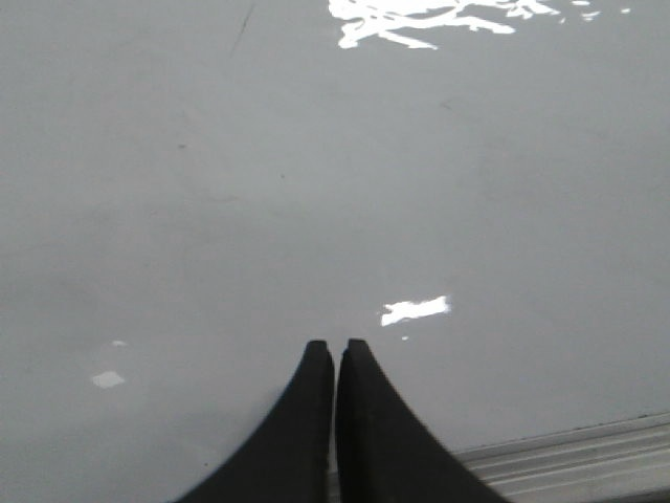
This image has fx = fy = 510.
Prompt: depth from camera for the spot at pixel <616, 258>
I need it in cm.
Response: 14.6

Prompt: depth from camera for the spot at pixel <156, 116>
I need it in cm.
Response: 15.2

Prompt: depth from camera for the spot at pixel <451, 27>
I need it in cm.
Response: 15.2

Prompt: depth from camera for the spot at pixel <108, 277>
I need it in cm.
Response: 14.9

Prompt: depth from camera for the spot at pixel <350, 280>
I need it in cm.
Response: 14.7

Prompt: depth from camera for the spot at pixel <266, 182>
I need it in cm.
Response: 15.0

